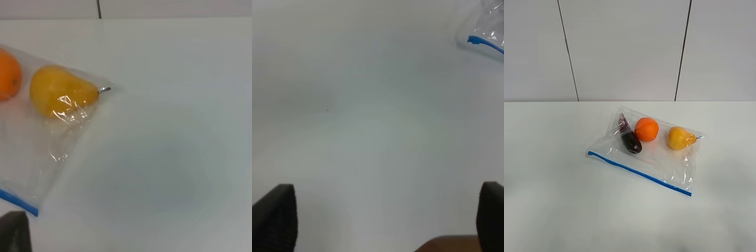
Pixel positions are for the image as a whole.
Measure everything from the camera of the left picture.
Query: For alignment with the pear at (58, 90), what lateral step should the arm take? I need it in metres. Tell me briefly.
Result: Best guess: 0.123 metres to the left.
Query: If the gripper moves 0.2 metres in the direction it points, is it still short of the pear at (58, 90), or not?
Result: Yes
